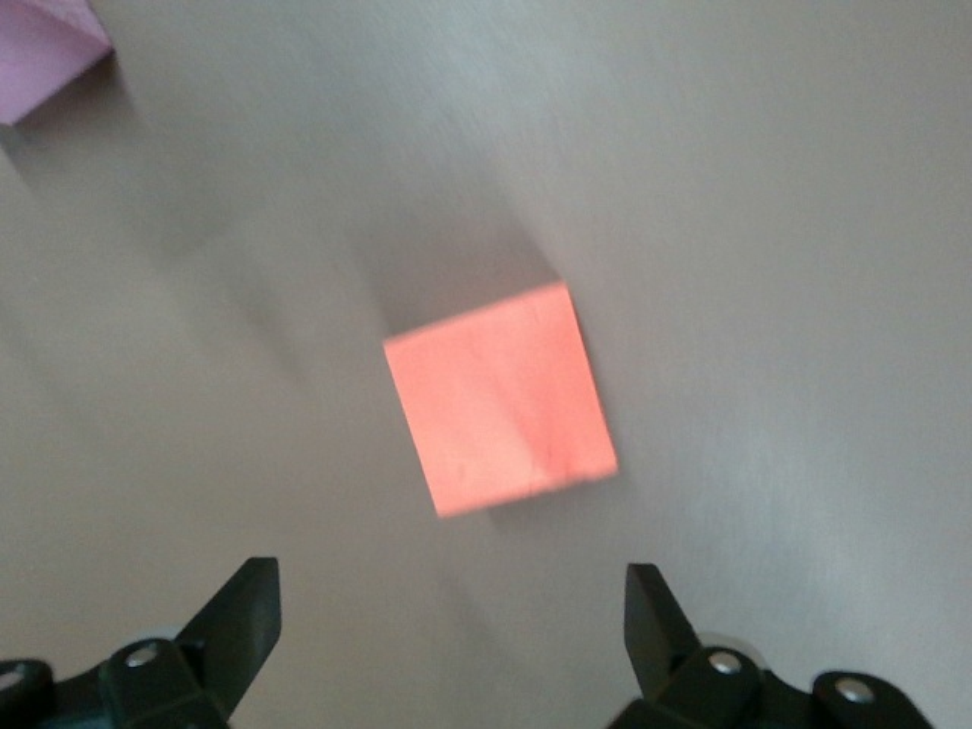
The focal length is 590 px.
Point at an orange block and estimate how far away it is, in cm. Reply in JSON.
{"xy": [494, 383], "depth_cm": 18.7}
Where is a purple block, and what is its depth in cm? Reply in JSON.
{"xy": [52, 38], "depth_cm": 22.9}
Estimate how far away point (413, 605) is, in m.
0.27
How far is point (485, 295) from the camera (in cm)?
24.3
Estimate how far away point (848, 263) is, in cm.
22.3
